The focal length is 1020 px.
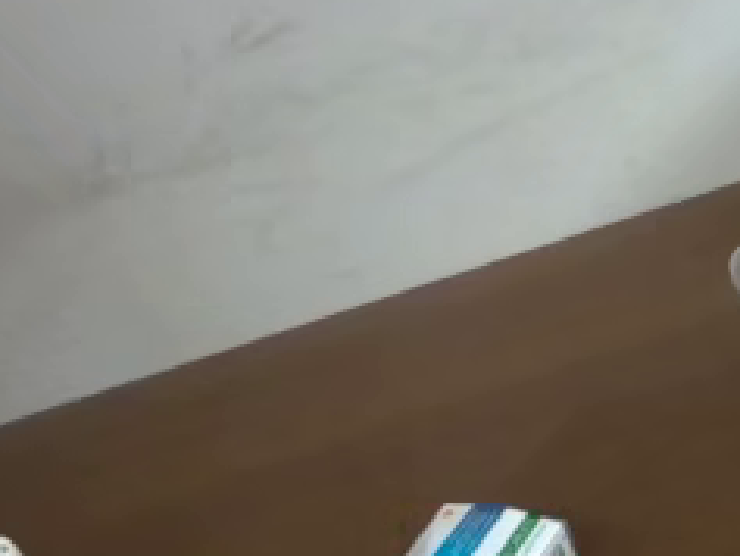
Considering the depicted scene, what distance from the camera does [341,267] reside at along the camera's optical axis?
62.3cm

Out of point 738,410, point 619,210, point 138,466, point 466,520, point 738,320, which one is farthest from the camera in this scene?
point 619,210

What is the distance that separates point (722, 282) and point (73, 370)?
1.274 ft

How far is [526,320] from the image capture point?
54.0cm

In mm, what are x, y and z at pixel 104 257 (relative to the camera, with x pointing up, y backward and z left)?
(10, -615, 152)

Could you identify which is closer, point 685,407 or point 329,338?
point 685,407

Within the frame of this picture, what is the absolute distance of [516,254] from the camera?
0.621m

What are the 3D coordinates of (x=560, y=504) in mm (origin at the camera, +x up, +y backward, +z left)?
(-90, -392, -76)

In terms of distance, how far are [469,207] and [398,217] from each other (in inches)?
1.70

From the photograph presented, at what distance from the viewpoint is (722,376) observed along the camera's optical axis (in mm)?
431

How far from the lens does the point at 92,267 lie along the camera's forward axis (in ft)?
2.025

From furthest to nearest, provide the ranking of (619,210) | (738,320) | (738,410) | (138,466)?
(619,210) → (138,466) → (738,320) → (738,410)

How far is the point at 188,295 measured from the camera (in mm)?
626

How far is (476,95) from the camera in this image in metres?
0.588

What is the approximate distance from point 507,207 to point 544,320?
10.3 cm

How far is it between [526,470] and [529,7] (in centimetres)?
27.6

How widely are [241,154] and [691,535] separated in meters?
0.349

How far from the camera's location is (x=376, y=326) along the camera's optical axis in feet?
1.969

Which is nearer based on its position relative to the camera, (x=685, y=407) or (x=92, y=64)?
(x=685, y=407)

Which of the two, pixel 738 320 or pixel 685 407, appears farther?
pixel 738 320

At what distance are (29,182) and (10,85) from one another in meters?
0.053

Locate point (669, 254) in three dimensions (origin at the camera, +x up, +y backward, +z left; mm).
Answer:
(13, -552, -167)

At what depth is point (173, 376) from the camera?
63.3 cm
